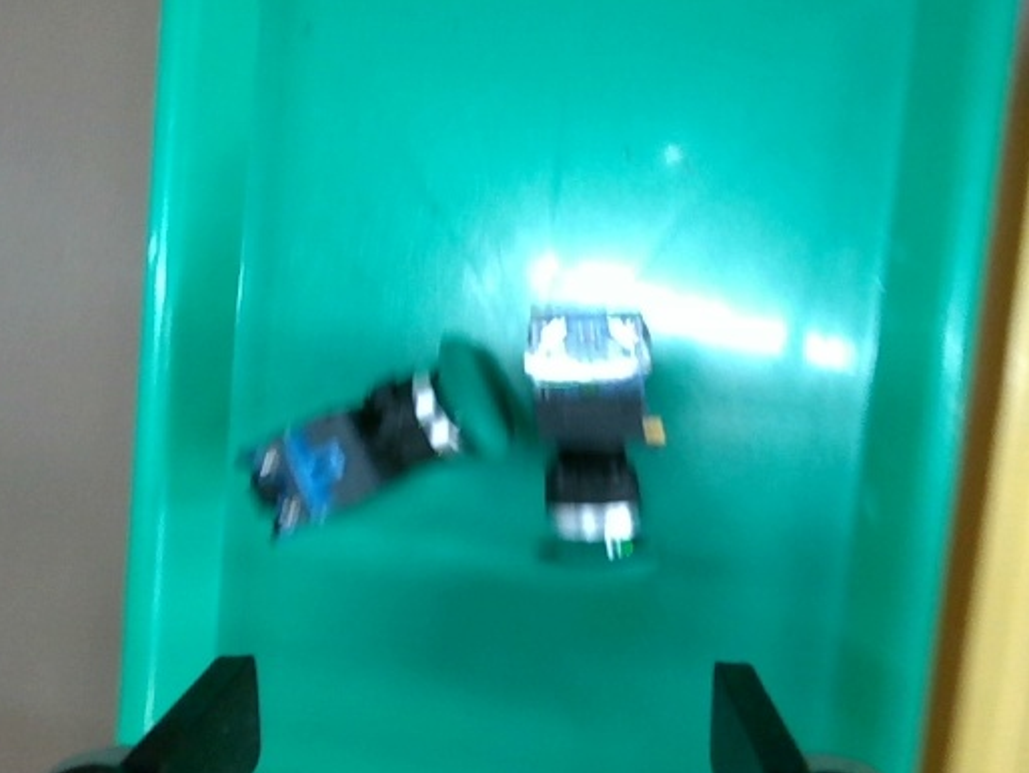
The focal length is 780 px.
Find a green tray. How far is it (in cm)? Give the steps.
Position in the image: (433, 127)
Edges: (143, 366), (964, 414)
Apparent span = sqrt((964 - 143)^2 + (414 - 366)^2) = 822 px
Physical span: about 25.0 cm
Depth = focal length * physical span / apparent span = 780 * 25.0 / 822 = 23.7 cm
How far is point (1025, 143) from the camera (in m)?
0.23
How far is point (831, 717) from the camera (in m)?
0.25
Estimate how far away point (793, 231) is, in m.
0.24
